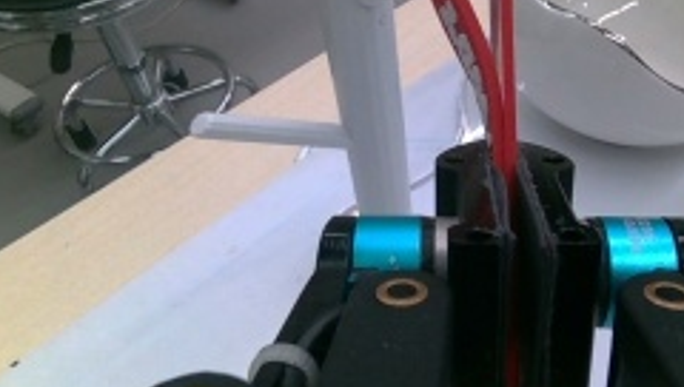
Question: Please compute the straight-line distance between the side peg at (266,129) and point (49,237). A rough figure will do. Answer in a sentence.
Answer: It comes to 19 cm.

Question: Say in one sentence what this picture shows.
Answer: It shows a black and blue robot gripper with a red strap-like item between its jaws, near a white post and a white bowl on a table.

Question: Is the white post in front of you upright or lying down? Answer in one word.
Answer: Upright

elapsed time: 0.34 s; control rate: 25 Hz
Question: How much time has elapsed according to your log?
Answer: 0.34 s

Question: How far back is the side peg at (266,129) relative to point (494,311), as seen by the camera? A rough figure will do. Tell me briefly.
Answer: Looks like 9 cm.

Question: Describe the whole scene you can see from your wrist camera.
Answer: My black gripper with bright blue parts is holding a red, strap-like item above a table with a light wood edge and a white covering. A white post with a peg sticking out to the side stands on the table, and part of a white bowl shows at the upper right. Beyond the table, a stool with a shiny metal base is on the grey floor.

